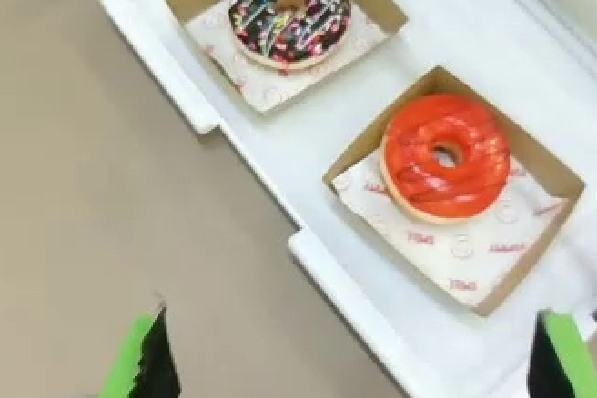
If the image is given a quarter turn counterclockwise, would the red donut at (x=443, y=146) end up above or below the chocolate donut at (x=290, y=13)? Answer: above
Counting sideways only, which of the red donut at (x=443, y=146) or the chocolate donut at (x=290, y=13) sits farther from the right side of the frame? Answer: the chocolate donut
